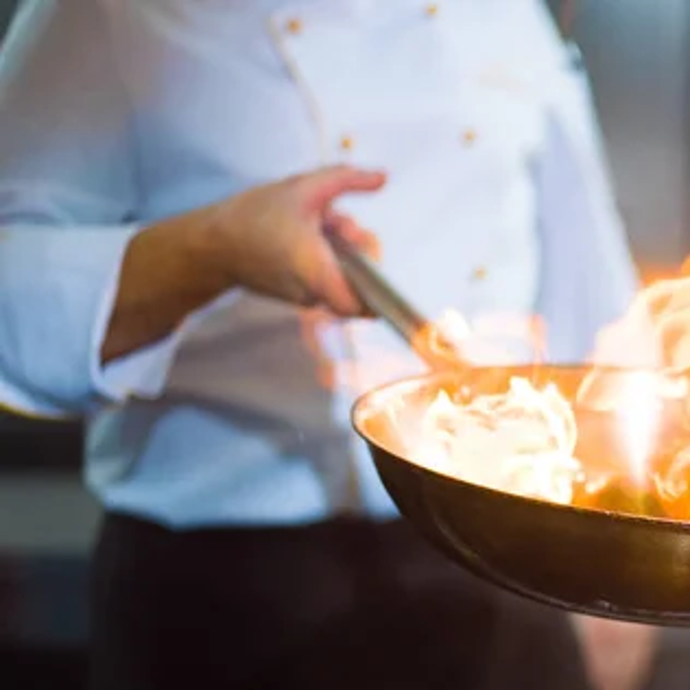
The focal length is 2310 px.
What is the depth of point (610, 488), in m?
1.358
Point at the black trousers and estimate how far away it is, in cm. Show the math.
Position in the image: (311, 629)
Endpoints: (92, 616), (577, 647)
Span in the image = sqrt((577 - 92)^2 + (647 - 616)^2) = 486 px
Actual span ≈ 31.2 cm
Distance from the camera = focal length * actual span / span in the image = 2310 * 31.2 / 486 = 148.3 cm
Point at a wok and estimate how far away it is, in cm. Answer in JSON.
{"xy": [645, 542], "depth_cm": 122.0}
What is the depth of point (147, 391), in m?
1.441
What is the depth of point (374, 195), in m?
1.432
